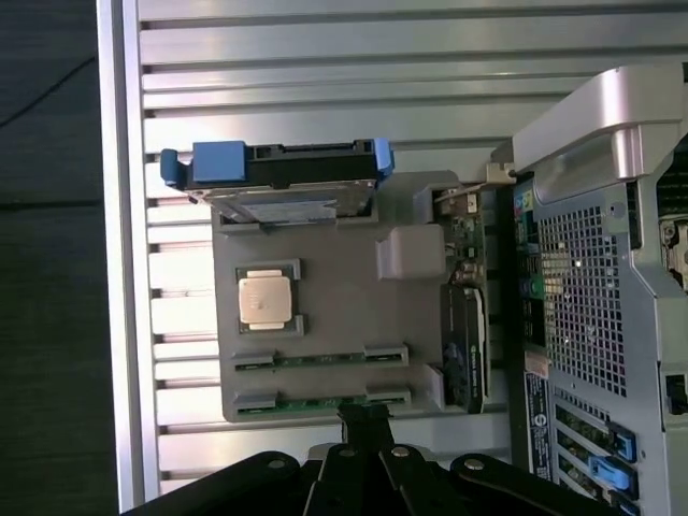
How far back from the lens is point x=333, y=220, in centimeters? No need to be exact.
35

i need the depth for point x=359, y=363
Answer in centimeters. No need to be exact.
36

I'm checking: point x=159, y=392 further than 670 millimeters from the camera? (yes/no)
no

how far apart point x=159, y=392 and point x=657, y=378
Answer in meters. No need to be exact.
0.36

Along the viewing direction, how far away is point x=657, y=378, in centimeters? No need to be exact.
21

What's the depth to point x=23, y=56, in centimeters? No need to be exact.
124

